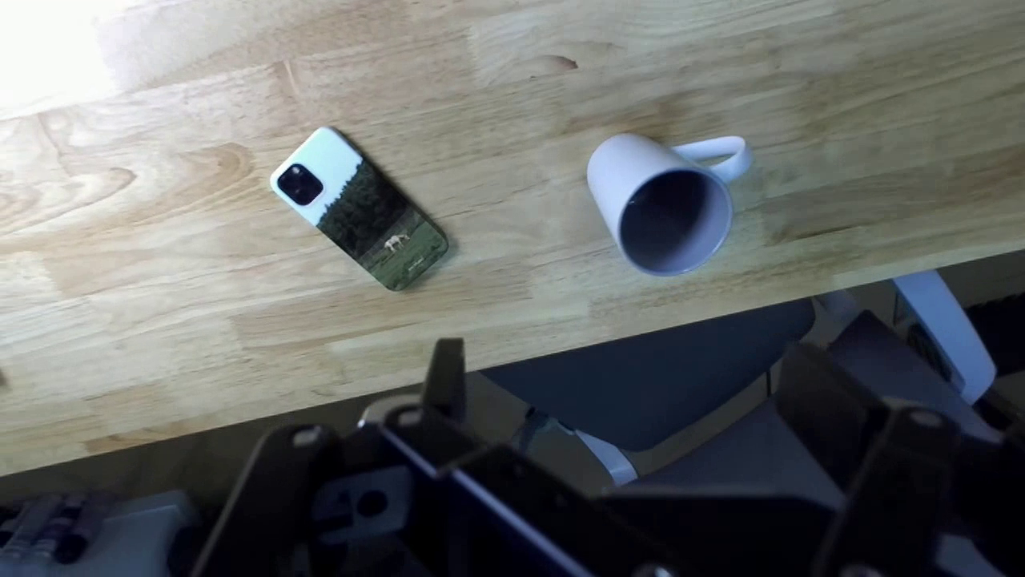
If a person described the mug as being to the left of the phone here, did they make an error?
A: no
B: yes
B

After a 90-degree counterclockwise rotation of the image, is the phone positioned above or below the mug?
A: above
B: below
B

